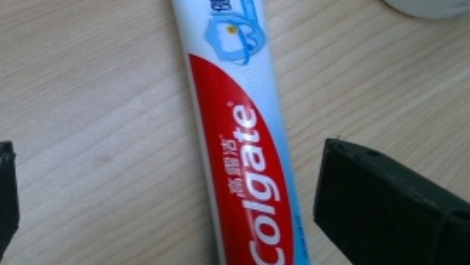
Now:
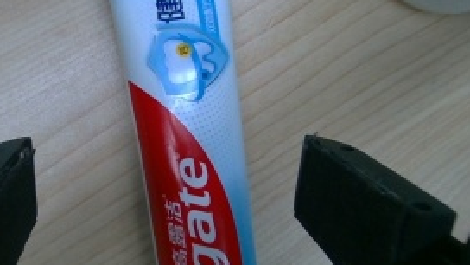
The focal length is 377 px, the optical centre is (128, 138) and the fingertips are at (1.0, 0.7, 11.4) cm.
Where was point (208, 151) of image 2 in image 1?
[255, 101]
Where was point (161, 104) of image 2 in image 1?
[216, 66]
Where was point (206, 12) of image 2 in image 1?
[247, 6]
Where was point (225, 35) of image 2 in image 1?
[262, 22]
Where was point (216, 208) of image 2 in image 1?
[264, 144]
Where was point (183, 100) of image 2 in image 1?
[234, 63]
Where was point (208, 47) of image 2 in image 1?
[250, 29]
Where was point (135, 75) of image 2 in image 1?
[195, 47]
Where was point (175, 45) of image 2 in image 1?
[225, 26]
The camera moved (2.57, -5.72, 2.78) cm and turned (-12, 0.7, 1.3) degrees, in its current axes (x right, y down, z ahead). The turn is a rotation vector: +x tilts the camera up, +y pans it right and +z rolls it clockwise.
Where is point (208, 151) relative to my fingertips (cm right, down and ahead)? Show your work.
Same point in image 1: (255, 101)
Lens distortion: small
With the camera's turn undone = (255, 101) rotated by (12, -0.7, -1.3) degrees = (254, 16)
Parallax in y = 16 - 151 = -135 px
Pixels from centre = 16 - 138 = -122 px
Depth = (focal length · move down - pixels from centre · move ahead) / parallax = (377 · (-5.72) - (-122) · 2.78) / (-135) = (-2156.44 - (-339.16)) / (-135) = -1817.28 / (-135) = 13.5 cm
Right of the camera = (x - centre x) · depth / focal length = (208 - 128) · 13.5 / 377 = 2.9 cm
Down from the camera = (y - centre y) · depth / focal length = (151 - 138) · 13.5 / 377 = 0.5 cm
From the fingertips = (right, down, depth) - fingertips = (2.9, 0.5, 13.5) - (1.0, 0.7, 11.4) = (1.9, -0.2, 2.1) cm
If I closed now, would that point be between the fingertips? no
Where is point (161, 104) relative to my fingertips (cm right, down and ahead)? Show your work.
Same point in image 1: (216, 66)
Lens distortion: small
With the camera's turn undone = (216, 66) rotated by (12, -0.7, -1.3) degrees = (214, -22)
Parallax in y = -22 - 104 = -126 px
Pixels from centre = -22 - 138 = -160 px
Depth = (focal length · move down - pixels from centre · move ahead) / parallax = (377 · (-5.72) - (-160) · 2.78) / (-126) = (-2156.44 - (-444.8)) / (-126) = -1711.64 / (-126) = 13.6 cm
Right of the camera = (x - centre x) · depth / focal length = (161 - 128) · 13.6 / 377 = 1.2 cm
Down from the camera = (y - centre y) · depth / focal length = (104 - 138) · 13.6 / 377 = -1.2 cm
From the fingertips = (right, down, depth) - fingertips = (1.2, -1.2, 13.6) - (1.0, 0.7, 11.4) = (0.2, -1.9, 2.2) cm
If I closed now, would that point be between the fingertips? no
